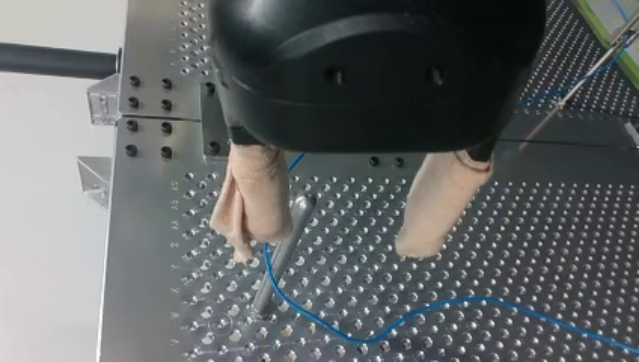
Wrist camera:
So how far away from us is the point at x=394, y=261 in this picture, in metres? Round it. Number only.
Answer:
0.43
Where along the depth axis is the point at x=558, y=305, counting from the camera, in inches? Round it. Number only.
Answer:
18
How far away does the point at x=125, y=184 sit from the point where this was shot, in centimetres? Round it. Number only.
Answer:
40
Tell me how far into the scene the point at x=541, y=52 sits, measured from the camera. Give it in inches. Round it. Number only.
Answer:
29
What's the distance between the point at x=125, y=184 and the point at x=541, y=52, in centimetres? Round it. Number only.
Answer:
67
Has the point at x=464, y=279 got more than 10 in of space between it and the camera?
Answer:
yes
